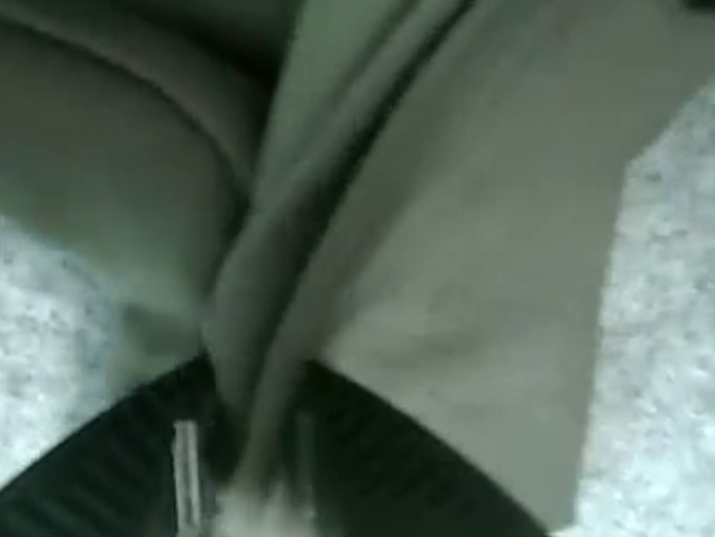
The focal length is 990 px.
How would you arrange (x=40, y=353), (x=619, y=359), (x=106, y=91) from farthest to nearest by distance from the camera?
(x=619, y=359) → (x=40, y=353) → (x=106, y=91)

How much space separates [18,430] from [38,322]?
0.019 m

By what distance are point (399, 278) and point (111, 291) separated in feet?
0.133

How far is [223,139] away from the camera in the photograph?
12.1 cm

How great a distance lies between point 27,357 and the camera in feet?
0.458

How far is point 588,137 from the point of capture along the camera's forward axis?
5.59 inches

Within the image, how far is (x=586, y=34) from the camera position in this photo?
5.25 inches

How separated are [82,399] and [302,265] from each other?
0.041 metres

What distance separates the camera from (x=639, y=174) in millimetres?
150

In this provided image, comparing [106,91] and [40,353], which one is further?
[40,353]

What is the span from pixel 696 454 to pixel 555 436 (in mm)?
31

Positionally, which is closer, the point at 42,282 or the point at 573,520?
the point at 42,282

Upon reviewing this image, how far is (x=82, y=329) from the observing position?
140 millimetres

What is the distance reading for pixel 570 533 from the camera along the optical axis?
0.179 metres

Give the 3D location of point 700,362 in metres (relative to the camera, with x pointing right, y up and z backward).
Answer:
(0.056, -0.015, -0.168)

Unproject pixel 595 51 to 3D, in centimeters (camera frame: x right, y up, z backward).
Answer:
(3.2, 2.9, -13.6)

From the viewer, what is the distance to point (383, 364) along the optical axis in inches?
5.69

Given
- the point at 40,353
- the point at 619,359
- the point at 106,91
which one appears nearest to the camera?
the point at 106,91

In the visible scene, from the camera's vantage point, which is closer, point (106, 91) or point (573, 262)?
point (106, 91)

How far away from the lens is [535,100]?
5.28 inches

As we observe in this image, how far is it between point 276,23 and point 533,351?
62 millimetres

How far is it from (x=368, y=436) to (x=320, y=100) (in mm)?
41

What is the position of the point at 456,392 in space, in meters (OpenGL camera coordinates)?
(0.014, -0.018, -0.149)
